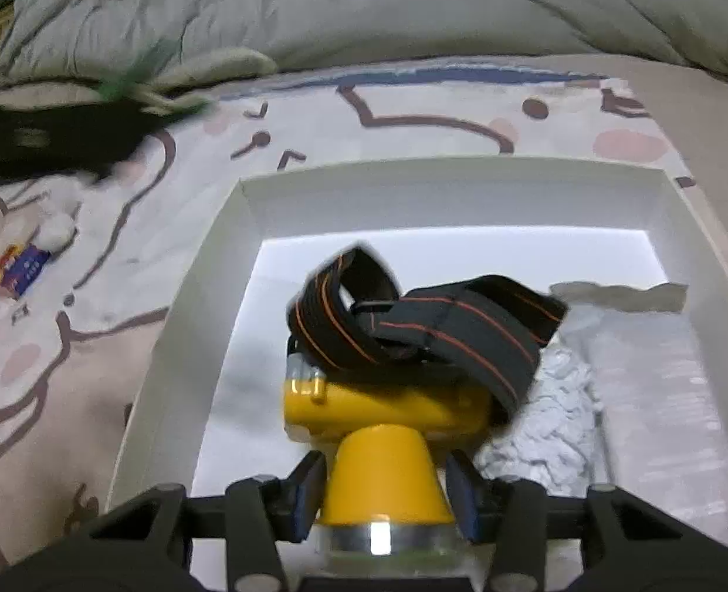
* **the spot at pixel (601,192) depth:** 23.8 cm
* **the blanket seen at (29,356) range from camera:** 27.2 cm
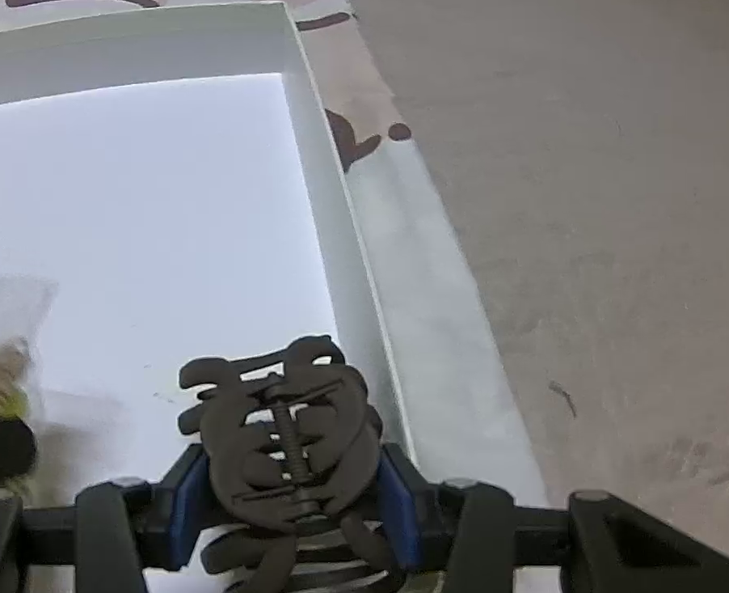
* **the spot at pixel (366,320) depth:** 21.6 cm
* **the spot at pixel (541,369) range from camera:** 27.5 cm
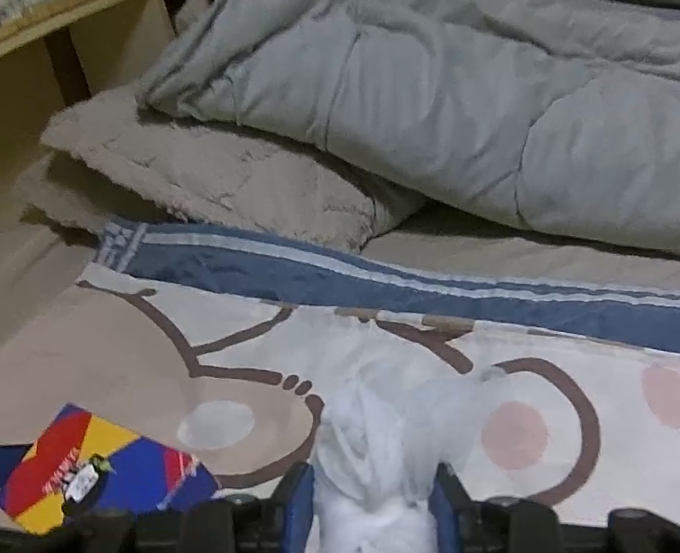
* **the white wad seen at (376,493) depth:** 12.1 cm
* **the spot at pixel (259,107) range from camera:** 55.5 cm
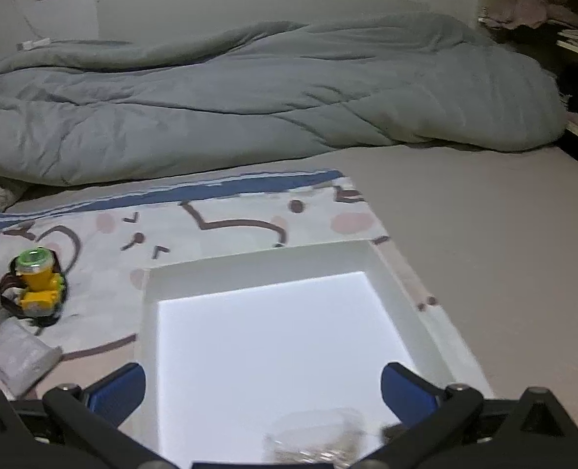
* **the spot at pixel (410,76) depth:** 83.9 cm
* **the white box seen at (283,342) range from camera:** 37.6 cm
